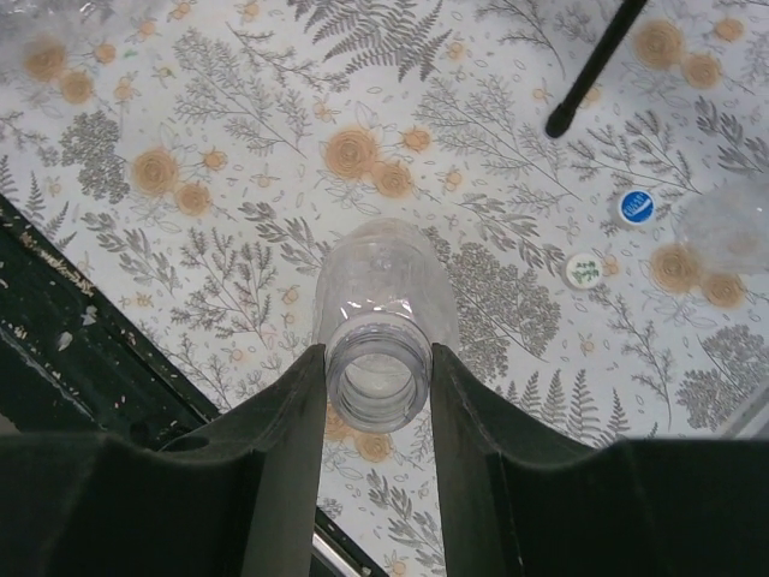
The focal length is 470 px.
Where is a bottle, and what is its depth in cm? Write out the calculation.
Position in the image: (722, 227)
Endpoints: (722, 189), (722, 272)
Size in the image = 272 - 189 = 83 px
Physical size ≈ 6.7 cm
Depth = focal length × physical size / size in the image = 470 × 6.7 / 83 = 37.9 cm
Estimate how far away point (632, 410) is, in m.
0.378
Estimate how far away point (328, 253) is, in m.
0.395
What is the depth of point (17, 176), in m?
0.414
